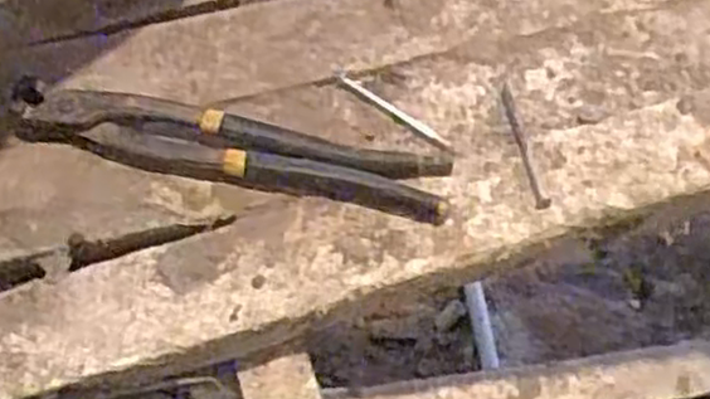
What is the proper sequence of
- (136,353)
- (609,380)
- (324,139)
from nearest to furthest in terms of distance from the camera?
(136,353), (324,139), (609,380)

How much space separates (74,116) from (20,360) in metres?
0.12

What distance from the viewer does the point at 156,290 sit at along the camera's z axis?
438 millimetres

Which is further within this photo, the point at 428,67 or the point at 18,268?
the point at 428,67

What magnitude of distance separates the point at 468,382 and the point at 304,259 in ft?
0.58

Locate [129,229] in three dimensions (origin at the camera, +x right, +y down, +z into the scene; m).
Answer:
(-0.110, 0.015, 0.446)

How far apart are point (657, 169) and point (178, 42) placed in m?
0.26

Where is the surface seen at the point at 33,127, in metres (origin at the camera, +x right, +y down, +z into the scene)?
(-0.160, -0.036, 0.456)

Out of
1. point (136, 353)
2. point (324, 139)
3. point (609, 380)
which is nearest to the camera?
point (136, 353)

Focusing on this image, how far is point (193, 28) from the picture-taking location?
1.644 ft

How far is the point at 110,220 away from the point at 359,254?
0.403 ft

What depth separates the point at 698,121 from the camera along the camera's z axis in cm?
48.3

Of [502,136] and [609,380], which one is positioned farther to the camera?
[609,380]

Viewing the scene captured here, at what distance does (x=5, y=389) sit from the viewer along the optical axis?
0.41 metres

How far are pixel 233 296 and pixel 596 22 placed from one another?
25.8cm

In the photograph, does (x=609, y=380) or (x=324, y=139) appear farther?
(x=609, y=380)

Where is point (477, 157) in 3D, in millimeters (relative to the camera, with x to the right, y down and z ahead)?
(64, -22, 477)

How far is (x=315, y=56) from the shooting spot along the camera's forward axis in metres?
0.49

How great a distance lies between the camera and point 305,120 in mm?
479

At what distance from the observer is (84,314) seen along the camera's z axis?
0.43 metres

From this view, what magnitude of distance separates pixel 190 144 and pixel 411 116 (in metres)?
0.12

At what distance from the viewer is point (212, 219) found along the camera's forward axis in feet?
1.49

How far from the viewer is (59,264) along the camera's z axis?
1.440 feet
